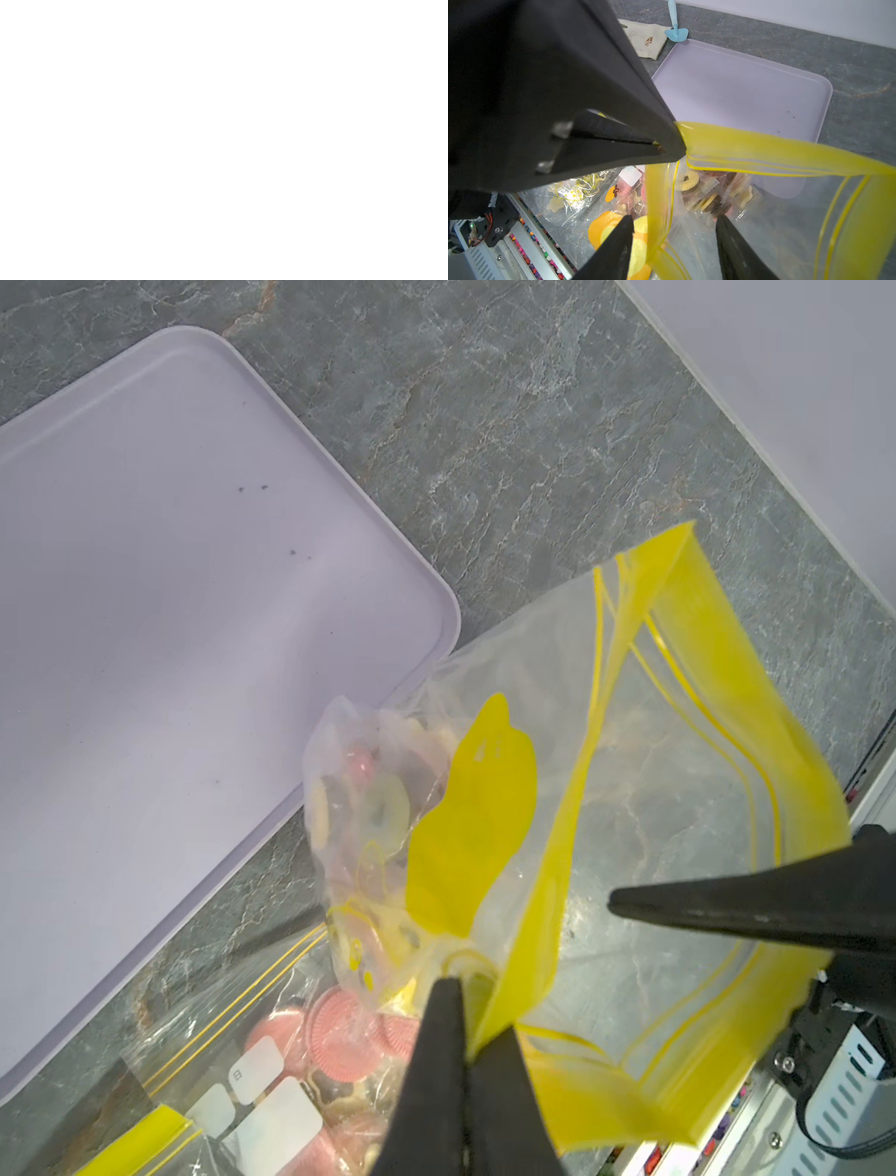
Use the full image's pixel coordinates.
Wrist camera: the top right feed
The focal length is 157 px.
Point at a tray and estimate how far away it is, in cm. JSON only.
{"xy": [738, 96], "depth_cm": 36.3}
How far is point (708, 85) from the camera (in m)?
0.389
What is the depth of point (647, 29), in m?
0.505
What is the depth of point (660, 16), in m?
0.533
